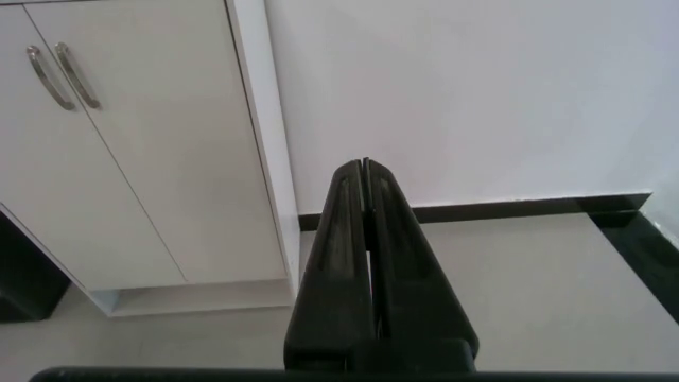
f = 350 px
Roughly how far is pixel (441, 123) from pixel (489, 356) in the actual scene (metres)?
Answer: 0.674 m
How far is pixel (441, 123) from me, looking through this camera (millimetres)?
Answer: 1050 mm
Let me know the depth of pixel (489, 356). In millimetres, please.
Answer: 948 mm
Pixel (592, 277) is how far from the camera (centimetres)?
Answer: 109.2 cm
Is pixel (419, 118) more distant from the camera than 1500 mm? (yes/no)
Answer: no
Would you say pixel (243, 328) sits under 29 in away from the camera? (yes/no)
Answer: no
